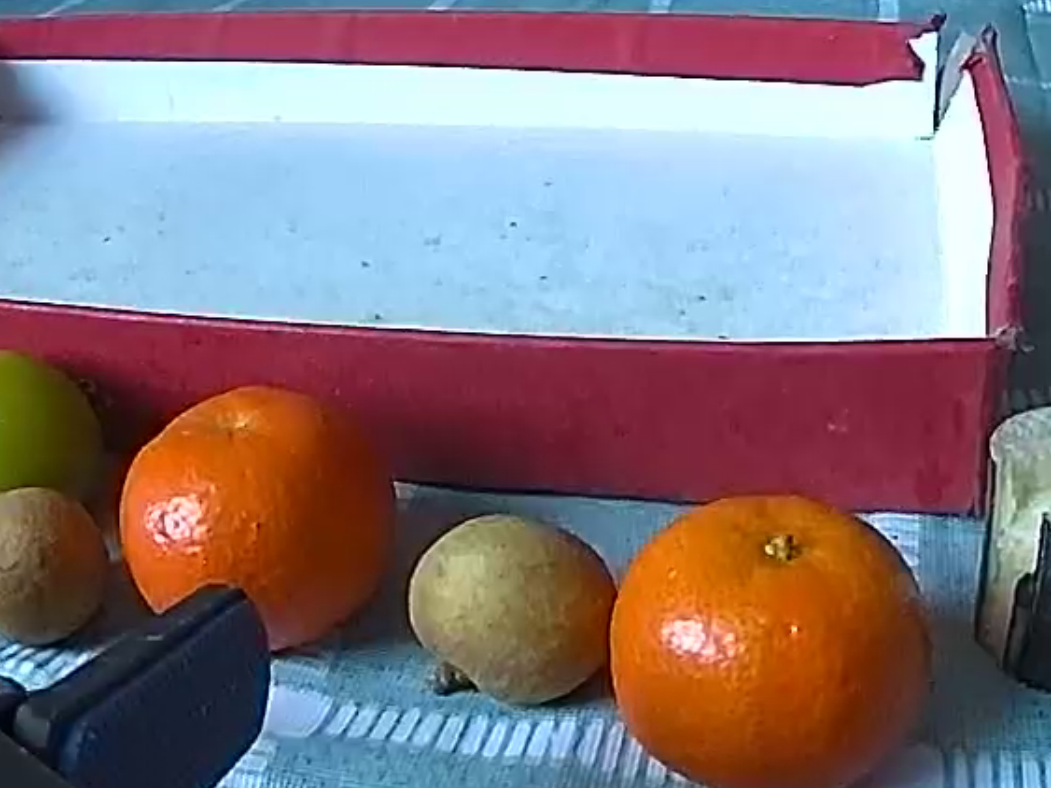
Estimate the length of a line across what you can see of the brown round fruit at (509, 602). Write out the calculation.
True size ≈ 2.7 cm
Edges: (498, 701), (519, 516)
Size in pixels = √((519 − 498)² + (701 − 516)²) = 186 px
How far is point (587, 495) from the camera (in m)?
0.240
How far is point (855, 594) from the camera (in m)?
0.171
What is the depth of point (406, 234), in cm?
33.6
